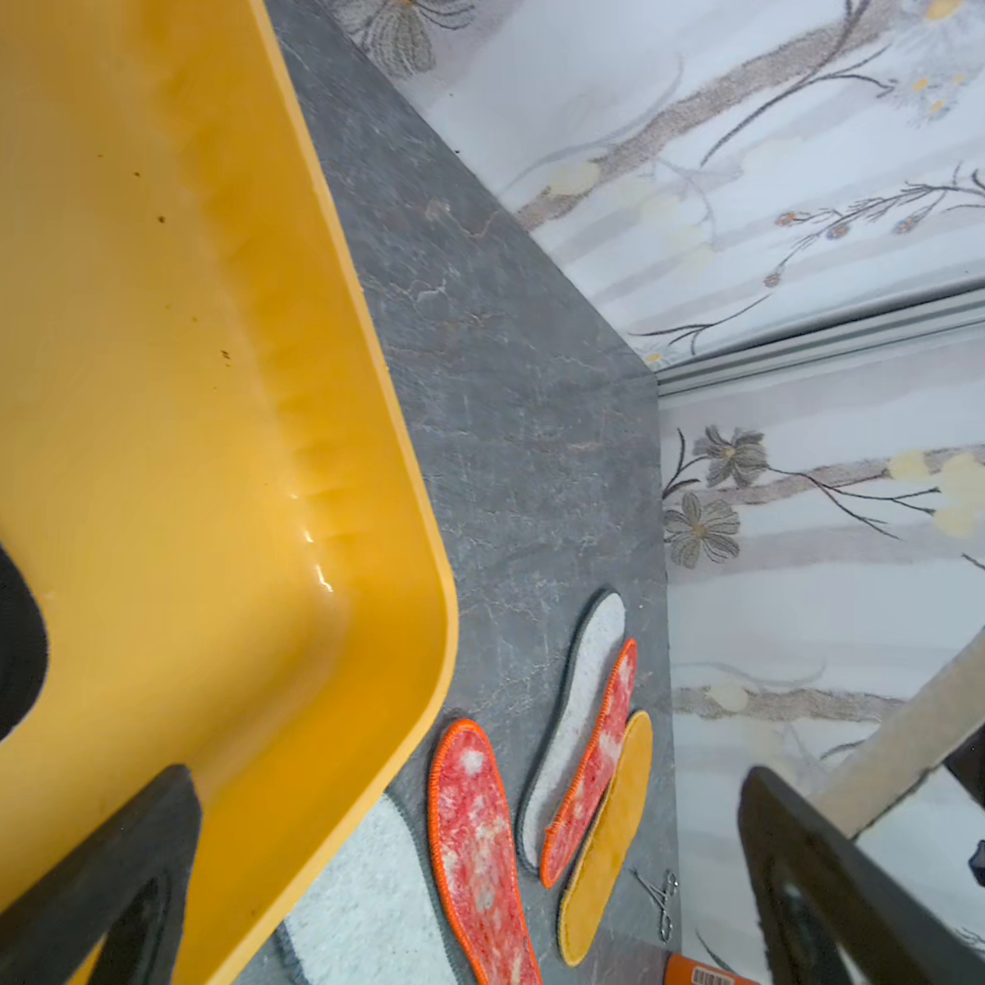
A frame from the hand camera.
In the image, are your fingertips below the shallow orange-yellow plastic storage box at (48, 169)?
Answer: Yes
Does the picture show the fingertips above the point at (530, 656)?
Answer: No
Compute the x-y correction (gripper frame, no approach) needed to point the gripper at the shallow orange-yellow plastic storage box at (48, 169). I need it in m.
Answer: 0.155 m left, then 0.095 m up
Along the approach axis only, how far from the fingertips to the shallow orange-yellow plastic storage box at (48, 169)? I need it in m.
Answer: Approx. 0.164 m
